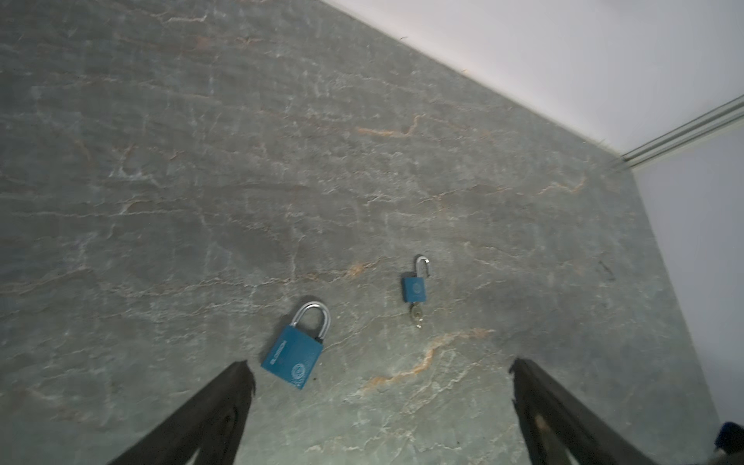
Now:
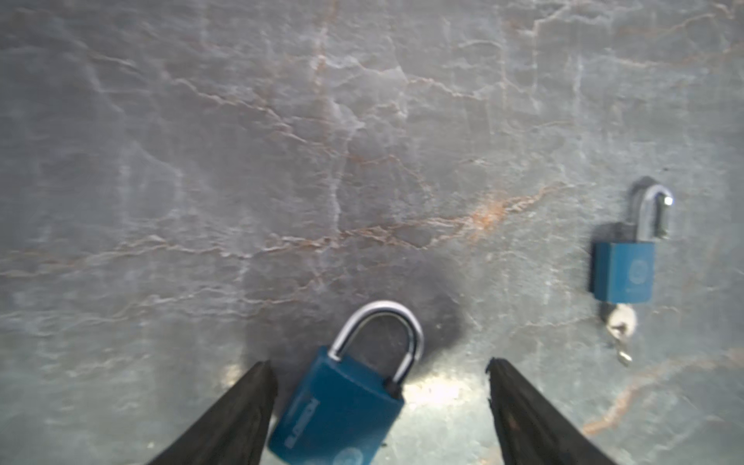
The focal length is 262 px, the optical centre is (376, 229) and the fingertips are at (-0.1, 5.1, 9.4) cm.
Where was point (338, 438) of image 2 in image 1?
[294, 358]
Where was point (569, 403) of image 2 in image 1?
[403, 356]
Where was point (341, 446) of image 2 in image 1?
[295, 362]
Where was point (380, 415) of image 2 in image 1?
[313, 349]
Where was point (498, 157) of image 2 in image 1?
[358, 247]
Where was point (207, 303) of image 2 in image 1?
[235, 306]
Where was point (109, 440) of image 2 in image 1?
[178, 376]
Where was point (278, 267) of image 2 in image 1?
[268, 291]
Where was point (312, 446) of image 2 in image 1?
[282, 362]
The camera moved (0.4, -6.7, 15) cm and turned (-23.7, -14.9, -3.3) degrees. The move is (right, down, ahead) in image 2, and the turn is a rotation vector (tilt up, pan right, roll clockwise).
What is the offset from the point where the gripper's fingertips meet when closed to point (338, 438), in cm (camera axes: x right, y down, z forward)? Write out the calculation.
Match in image 1: (294, 358)
Lens distortion: small
Without the rotation = (294, 358) rotated by (23.7, 14.9, 3.3) degrees = (366, 235)
Parallax in y = 235 - 438 = -203 px
Pixels from centre = 235 - 229 = 6 px
Depth = (focal length * move down - pixels from centre * move ahead) / parallax = (262 * (-6.7) - 6 * 15) / (-203) = (-1755.4 - 90) / (-203) = -1845.4 / (-203) = 9.1 cm
Right of the camera ≈ -1.4 cm
Down from the camera ≈ 6.8 cm
Offset = (right, down, depth) - fingertips = (-1.4, 6.8, 9.1) - (-0.1, 5.1, 9.4) = (-1.3, 1.7, -0.3) cm
If I closed now, would that point be between the fingertips? maybe
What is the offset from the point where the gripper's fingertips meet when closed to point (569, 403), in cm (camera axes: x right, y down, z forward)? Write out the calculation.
Match in image 1: (403, 356)
Lens distortion: small
Without the rotation = (403, 356) rotated by (23.7, 14.9, 3.3) degrees = (465, 245)
Parallax in y = 245 - 403 = -158 px
Pixels from centre = 245 - 229 = 16 px
Depth = (focal length * move down - pixels from centre * move ahead) / parallax = (262 * (-6.7) - 16 * 15) / (-158) = (-1755.4 - 240) / (-158) = -1995.4 / (-158) = 12.6 cm
Right of the camera ≈ 9.2 cm
Down from the camera ≈ 7.9 cm
Offset = (right, down, depth) - fingertips = (9.2, 7.9, 12.6) - (-0.1, 5.1, 9.4) = (9.3, 2.8, 3.2) cm
If I closed now, would that point be between the fingertips? no
